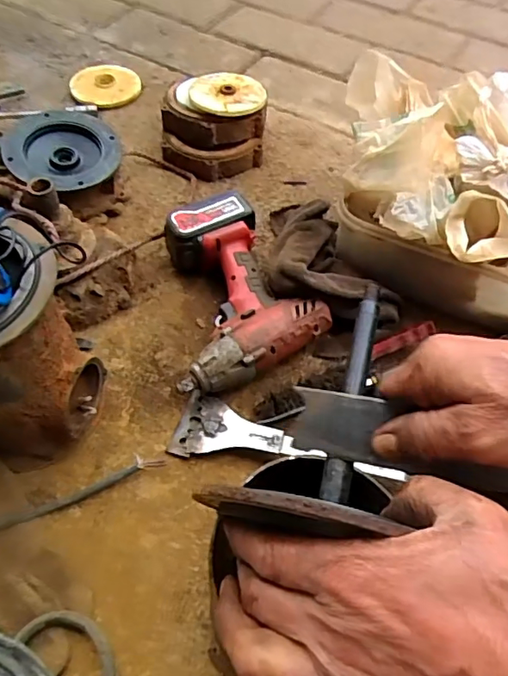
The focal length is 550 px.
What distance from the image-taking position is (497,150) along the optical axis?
0.569m

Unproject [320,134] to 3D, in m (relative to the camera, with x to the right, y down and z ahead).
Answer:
(0.100, -0.306, 0.818)

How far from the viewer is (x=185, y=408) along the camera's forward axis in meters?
0.574

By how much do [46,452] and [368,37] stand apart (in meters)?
0.926

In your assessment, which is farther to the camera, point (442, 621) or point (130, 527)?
point (130, 527)

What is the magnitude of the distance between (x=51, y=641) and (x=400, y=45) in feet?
3.490

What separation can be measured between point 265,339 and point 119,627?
286 millimetres

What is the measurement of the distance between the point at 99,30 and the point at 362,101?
631mm

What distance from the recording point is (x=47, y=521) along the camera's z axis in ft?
1.645

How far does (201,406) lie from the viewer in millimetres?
568

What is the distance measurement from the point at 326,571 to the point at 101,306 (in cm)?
46.2

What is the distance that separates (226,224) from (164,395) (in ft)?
0.680

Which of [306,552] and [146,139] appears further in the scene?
[146,139]

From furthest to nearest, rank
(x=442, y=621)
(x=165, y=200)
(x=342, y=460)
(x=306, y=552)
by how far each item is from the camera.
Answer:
(x=165, y=200) > (x=342, y=460) > (x=306, y=552) > (x=442, y=621)

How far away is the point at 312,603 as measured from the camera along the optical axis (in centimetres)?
23.2

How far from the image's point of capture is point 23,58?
95.3 cm

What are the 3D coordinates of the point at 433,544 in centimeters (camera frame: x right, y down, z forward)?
(7.1, 8.2, 21.8)

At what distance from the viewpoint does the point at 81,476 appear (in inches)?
21.11

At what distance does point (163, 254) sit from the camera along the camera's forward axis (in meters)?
0.699

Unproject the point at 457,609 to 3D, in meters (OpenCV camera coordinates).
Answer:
(0.076, 0.101, 0.205)

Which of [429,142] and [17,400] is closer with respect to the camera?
[17,400]

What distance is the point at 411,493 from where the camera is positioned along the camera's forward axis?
0.826 ft

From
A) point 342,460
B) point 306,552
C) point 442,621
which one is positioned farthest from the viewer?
point 342,460
